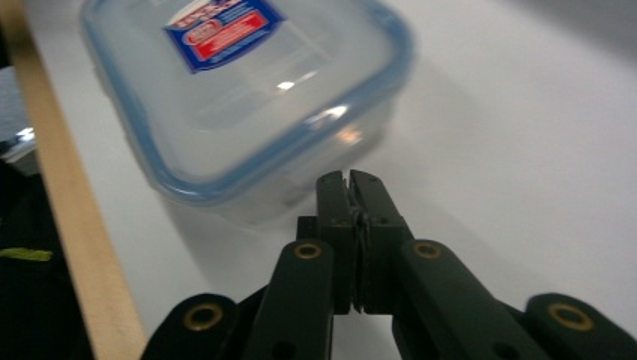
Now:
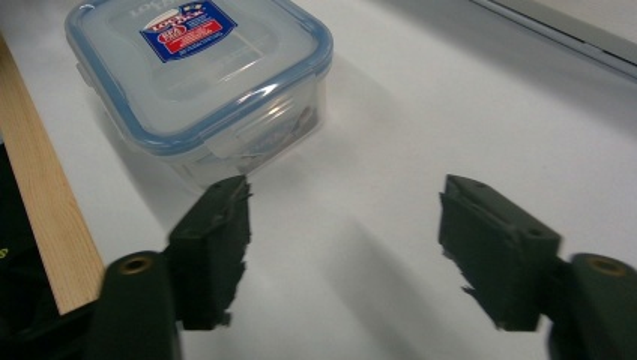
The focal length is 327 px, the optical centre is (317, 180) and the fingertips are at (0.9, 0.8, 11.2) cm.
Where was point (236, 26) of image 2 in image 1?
[285, 20]
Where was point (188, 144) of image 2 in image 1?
[228, 195]
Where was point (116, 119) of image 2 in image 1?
[137, 154]
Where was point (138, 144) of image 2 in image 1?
[166, 194]
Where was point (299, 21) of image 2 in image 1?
[370, 12]
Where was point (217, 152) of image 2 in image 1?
[265, 197]
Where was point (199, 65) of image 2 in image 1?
[239, 76]
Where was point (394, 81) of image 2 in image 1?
[479, 80]
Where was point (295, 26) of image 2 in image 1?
[364, 18]
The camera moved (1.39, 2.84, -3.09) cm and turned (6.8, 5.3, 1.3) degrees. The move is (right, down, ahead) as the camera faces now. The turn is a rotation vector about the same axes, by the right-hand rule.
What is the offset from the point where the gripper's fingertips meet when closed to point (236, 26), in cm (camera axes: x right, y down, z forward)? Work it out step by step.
Same point in image 1: (285, 20)
Lens distortion: small
With the camera's turn undone = (285, 20) rotated by (-6.8, -5.3, -1.3) degrees = (253, 65)
Disparity in y = 65 - 26 = 39 px
Pixels from centre = 65 - 180 = -115 px
Depth = (focal length * move down - pixels from centre * move ahead) / disparity = (327 * 2.84 - (-115) * (-3.09)) / 39 = (928.68 - 355.35) / 39 = 573.33 / 39 = 14.7 cm
Right of the camera = (x - centre x) * depth / focal length = (236 - 317) * 14.7 / 327 = -3.6 cm
Down from the camera = (y - centre y) * depth / focal length = (26 - 180) * 14.7 / 327 = -6.9 cm
Offset = (right, down, depth) - fingertips = (-3.6, -6.9, 14.7) - (0.9, 0.8, 11.2) = (-4.5, -7.7, 3.5) cm
If I closed now, would that point be between the fingertips? no
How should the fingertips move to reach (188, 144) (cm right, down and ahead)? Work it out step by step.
Same point in image 1: (228, 195)
Lens distortion: small
With the camera's turn undone = (228, 195) rotated by (-6.8, -5.3, -1.3) degrees = (194, 238)
Disparity in y = 238 - 144 = 94 px
Pixels from centre = 238 - 180 = 58 px
Depth = (focal length * move down - pixels from centre * move ahead) / disparity = (327 * 2.84 - 58 * (-3.09)) / 94 = (928.68 - (-179.22)) / 94 = 1107.9 / 94 = 11.8 cm
Right of the camera = (x - centre x) * depth / focal length = (188 - 317) * 11.8 / 327 = -4.7 cm
Down from the camera = (y - centre y) * depth / focal length = (144 - 180) * 11.8 / 327 = -1.3 cm
Offset = (right, down, depth) - fingertips = (-4.7, -1.3, 11.8) - (0.9, 0.8, 11.2) = (-5.6, -2.1, 0.6) cm
If I closed now, would that point be between the fingertips? no
